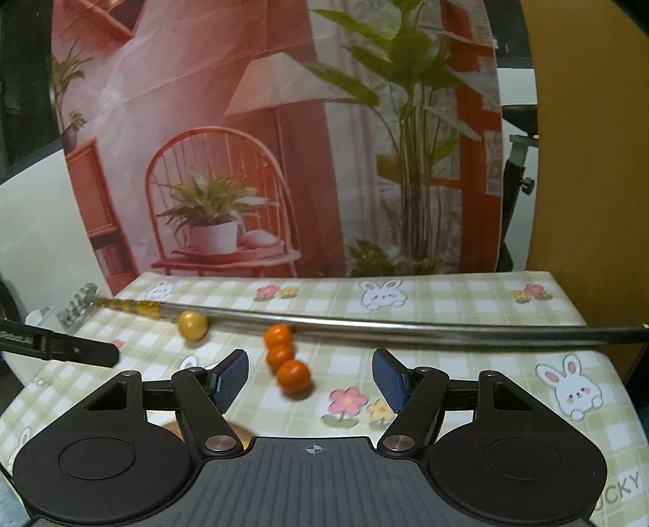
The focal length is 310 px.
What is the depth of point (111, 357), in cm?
18.6
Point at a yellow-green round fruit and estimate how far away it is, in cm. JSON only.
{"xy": [192, 324], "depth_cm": 42.1}
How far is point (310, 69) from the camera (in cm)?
52.1
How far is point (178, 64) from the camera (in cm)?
53.6
